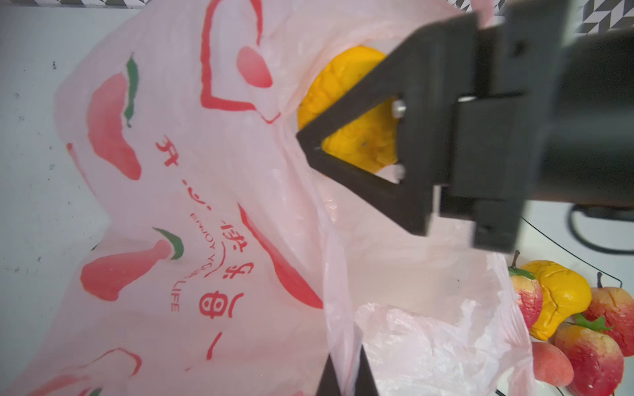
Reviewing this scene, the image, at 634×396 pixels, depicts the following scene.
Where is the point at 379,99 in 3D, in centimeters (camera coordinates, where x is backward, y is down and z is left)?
(-9.4, -4.2, -2.2)

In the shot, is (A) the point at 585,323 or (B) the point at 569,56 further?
(A) the point at 585,323

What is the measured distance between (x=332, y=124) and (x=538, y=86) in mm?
75

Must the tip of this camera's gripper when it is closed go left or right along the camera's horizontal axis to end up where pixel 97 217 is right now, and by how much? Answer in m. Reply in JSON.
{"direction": "left", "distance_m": 0.214}

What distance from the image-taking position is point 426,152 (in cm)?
8.9

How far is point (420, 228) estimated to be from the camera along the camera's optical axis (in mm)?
98

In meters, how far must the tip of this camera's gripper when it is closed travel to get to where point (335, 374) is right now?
0.026

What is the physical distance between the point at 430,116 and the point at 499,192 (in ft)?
0.118

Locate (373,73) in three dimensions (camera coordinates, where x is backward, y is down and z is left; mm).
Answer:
(-92, -52, -19)

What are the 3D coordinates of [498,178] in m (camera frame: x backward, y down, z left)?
(-0.080, -0.009, -0.061)

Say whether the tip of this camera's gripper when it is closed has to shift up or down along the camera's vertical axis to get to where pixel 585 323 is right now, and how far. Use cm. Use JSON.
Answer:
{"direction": "down", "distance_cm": 7.6}

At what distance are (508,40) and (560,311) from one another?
0.308 meters

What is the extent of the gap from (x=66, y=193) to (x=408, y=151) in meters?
0.300

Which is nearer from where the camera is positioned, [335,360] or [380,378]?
[335,360]

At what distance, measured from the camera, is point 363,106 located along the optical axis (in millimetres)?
99

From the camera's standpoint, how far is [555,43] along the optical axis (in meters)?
0.064

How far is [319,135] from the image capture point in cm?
11.8

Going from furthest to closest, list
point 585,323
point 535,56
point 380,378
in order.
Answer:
1. point 585,323
2. point 380,378
3. point 535,56

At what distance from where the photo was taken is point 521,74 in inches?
2.69

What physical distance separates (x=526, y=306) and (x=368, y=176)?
0.261 m

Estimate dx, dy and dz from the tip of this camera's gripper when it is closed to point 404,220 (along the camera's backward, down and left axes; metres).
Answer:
(-0.008, -0.044, -0.036)

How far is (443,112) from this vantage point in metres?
0.084

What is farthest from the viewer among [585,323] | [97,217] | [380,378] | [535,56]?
[585,323]

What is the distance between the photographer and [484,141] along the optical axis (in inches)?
3.12

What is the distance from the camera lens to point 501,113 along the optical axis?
7.4 centimetres

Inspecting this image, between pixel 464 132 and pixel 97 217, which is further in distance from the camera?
pixel 97 217

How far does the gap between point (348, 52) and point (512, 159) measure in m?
0.084
